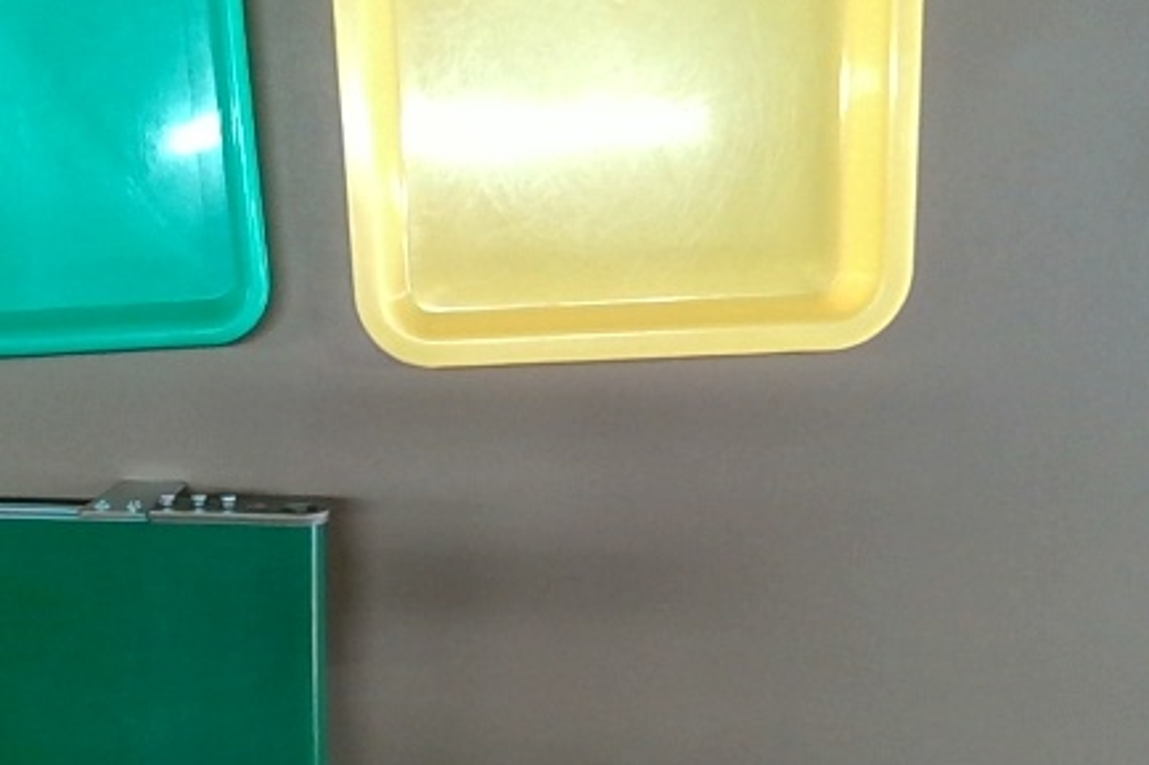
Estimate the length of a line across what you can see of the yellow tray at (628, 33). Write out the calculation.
True size ~ 26.4 cm
Edge pixels: (342, 90), (917, 90)
Apparent size = 917 - 342 = 575 px
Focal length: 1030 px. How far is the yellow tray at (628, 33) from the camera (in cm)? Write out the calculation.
Distance = focal length * true size / apparent size = 1030 * 26.4 / 575 = 47.3 cm
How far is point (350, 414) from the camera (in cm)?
52.8
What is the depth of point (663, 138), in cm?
49.5
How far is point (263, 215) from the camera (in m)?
0.49
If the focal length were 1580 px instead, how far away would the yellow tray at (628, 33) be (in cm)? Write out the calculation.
Distance = focal length * true size / apparent size = 1580 * 26.4 / 575 = 72.5 cm
